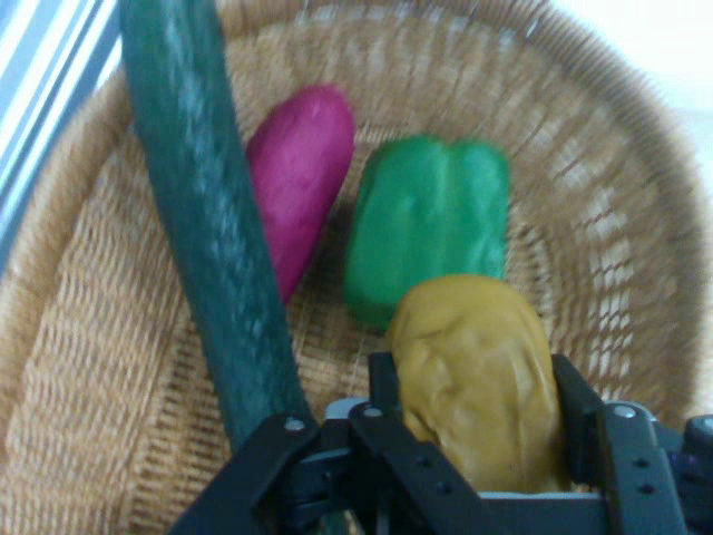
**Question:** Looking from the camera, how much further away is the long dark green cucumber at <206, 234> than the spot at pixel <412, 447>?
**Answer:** Roughly 134 mm

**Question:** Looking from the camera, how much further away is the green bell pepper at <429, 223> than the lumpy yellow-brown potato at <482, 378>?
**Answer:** Roughly 106 mm

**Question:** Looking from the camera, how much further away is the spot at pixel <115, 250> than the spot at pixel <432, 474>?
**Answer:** Roughly 207 mm

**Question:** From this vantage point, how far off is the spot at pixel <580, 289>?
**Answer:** Roughly 302 mm

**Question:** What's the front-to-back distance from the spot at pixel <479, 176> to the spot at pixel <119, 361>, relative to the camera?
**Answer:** Roughly 46 mm

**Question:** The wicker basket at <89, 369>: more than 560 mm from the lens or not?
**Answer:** Nope

